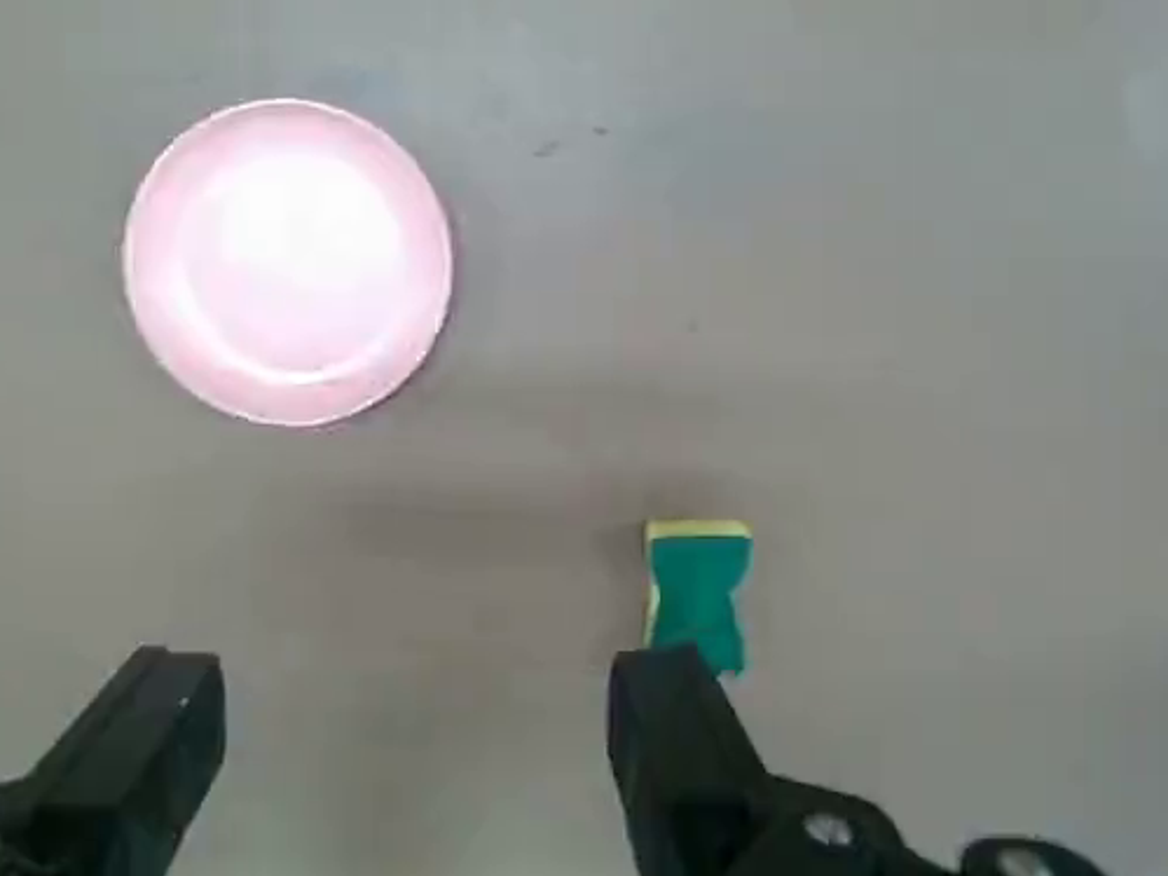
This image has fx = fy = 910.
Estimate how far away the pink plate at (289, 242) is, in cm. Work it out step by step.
True span ≈ 19.9 cm
Opposite edges: (125, 263), (450, 263)
Apparent span = 450 - 125 = 325 px
Distance = focal length · true span / apparent span = 910 · 19.9 / 325 = 55.7 cm
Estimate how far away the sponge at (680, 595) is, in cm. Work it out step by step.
True span ≈ 5.1 cm
Opposite edges: (650, 595), (732, 597)
Apparent span = √((732 - 650)² + (597 - 595)²) = 82 px
Distance = focal length · true span / apparent span = 910 · 5.1 / 82 = 56.6 cm
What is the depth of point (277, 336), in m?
0.575
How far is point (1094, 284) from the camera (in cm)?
58.8
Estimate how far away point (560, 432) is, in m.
0.601
